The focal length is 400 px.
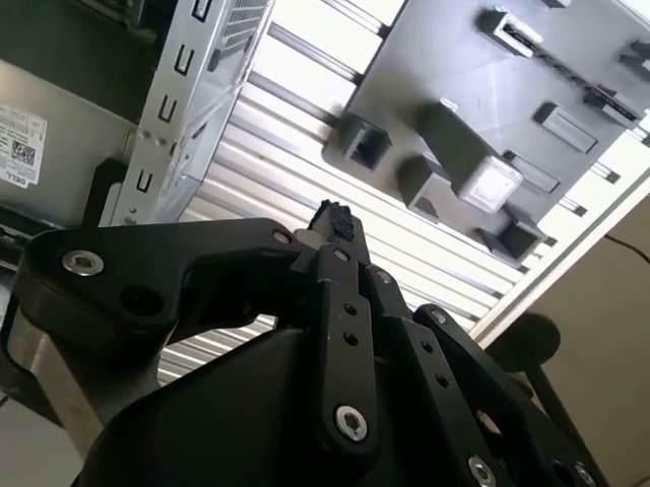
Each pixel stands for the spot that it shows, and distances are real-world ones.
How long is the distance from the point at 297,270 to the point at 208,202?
295 millimetres

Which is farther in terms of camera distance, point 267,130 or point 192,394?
point 267,130

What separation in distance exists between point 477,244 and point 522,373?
1.508 m

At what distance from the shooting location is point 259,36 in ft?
0.984

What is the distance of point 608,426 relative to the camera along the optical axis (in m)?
1.950

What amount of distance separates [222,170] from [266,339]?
30.7 centimetres

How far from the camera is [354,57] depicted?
1.035 feet

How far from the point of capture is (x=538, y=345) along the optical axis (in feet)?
5.214

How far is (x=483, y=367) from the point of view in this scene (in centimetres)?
9.9

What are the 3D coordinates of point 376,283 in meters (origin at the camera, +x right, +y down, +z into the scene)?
(0.015, 0.012, 0.117)

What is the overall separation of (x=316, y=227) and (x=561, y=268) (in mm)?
376

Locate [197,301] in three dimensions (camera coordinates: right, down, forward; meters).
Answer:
(-0.029, 0.014, 0.092)

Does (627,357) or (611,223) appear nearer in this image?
(611,223)

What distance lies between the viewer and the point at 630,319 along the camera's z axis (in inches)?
61.67

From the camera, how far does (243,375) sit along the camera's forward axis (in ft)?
0.231

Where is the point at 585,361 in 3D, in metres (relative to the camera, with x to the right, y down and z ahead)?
(1.115, 0.508, 1.696)

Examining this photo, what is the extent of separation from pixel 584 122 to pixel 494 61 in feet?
0.320

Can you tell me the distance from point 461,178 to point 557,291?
4.909 feet

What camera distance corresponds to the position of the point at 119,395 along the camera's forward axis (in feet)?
0.209

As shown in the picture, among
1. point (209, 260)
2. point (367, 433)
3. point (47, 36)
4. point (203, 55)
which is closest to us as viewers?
point (367, 433)

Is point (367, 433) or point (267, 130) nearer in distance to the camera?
point (367, 433)

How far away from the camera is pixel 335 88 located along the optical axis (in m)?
0.328

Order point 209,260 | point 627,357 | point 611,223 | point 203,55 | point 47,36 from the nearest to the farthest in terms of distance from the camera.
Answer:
point 209,260 < point 203,55 < point 47,36 < point 611,223 < point 627,357
